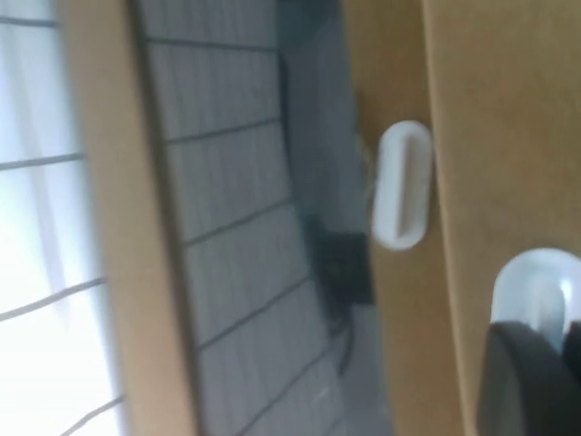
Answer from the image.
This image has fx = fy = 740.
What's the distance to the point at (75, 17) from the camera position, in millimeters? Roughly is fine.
285
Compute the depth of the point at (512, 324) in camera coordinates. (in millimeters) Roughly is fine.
114
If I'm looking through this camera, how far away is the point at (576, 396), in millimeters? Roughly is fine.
92
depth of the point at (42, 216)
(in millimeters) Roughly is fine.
271
